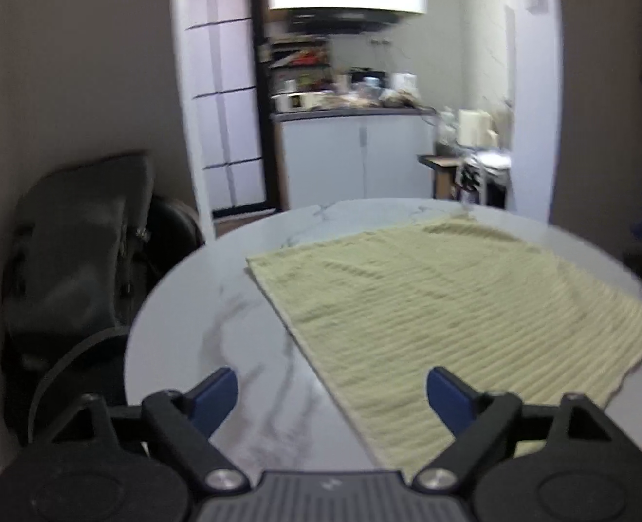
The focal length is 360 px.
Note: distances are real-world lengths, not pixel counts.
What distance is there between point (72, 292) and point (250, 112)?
7.066 feet

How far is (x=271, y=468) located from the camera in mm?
178

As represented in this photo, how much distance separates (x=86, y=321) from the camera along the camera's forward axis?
551 mm

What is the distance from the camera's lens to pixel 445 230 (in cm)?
45.2

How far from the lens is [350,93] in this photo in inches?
82.07

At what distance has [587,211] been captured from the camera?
3.804 feet

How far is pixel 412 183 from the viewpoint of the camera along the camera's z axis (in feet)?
7.531

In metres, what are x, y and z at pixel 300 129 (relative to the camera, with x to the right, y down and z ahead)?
(-0.124, -0.767, 1.998)

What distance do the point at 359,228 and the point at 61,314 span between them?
554mm

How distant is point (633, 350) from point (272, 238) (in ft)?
1.428

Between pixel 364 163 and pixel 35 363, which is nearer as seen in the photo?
pixel 35 363

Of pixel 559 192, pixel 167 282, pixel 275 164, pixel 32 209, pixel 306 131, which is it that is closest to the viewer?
pixel 167 282

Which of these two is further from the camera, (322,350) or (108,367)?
(108,367)

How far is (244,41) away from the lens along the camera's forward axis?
7.060 feet

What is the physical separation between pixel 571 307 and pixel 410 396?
19.6 cm

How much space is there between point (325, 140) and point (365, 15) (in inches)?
35.59

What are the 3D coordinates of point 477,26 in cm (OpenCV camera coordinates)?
(117.9, -184.1, 215.2)

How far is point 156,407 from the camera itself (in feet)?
0.285

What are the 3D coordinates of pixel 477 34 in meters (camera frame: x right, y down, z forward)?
(1.177, -1.780, 2.184)

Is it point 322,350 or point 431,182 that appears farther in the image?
point 431,182

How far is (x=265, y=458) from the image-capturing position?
0.180 metres

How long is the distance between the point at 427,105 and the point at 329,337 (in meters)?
2.728

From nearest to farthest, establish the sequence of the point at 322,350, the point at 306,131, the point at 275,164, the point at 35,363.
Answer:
the point at 322,350
the point at 35,363
the point at 306,131
the point at 275,164
